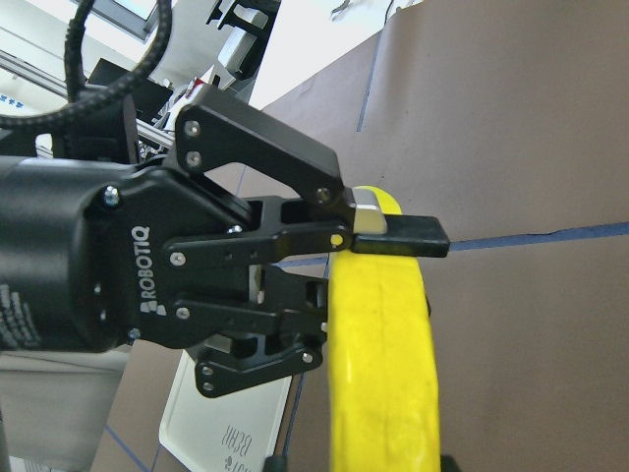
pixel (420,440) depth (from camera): 0.135 m
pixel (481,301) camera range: 0.413 m
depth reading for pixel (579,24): 0.435 m
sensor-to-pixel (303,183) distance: 0.172 m
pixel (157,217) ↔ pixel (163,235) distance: 0.008 m
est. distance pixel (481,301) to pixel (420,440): 0.302 m
